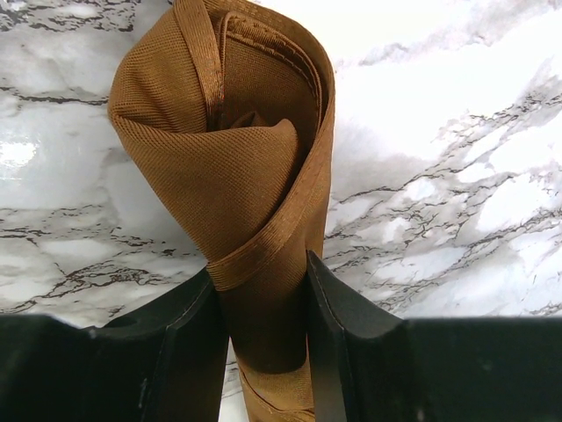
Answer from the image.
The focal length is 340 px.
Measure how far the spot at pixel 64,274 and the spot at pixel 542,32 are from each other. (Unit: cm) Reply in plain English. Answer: 23.3 centimetres
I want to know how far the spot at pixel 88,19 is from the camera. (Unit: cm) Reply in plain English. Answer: 9.4 centimetres from the camera.
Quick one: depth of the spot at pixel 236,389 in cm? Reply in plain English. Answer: Approximately 21.2 centimetres.
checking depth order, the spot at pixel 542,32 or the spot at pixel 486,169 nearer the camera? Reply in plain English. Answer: the spot at pixel 542,32
